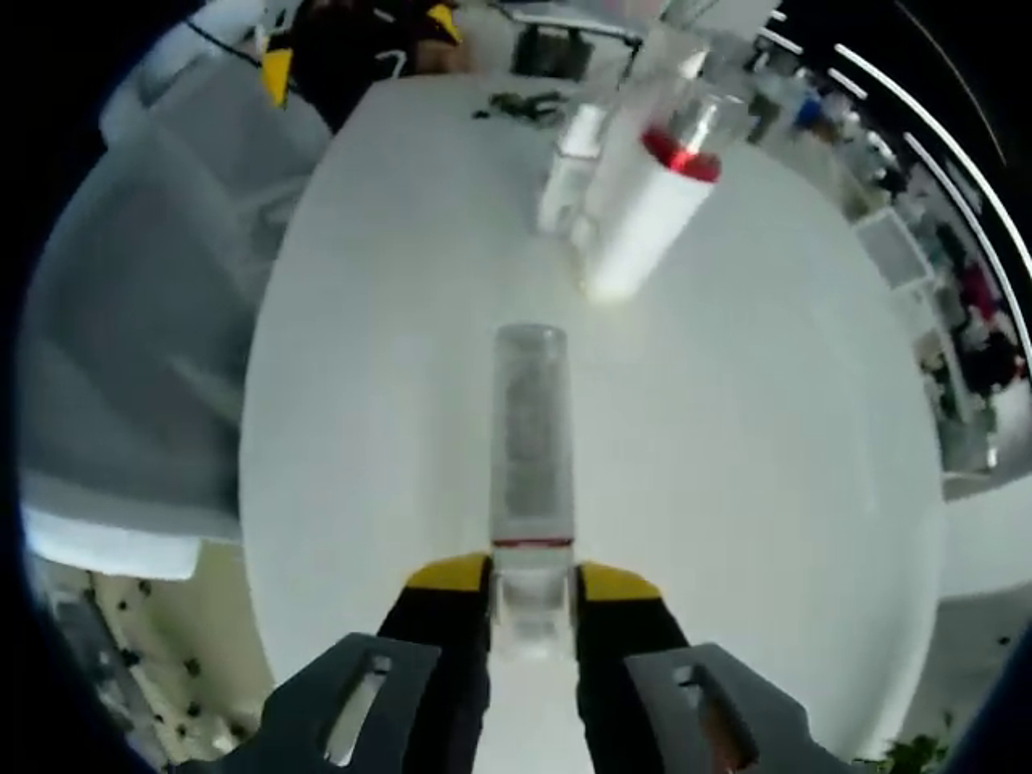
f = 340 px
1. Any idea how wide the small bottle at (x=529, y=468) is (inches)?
1
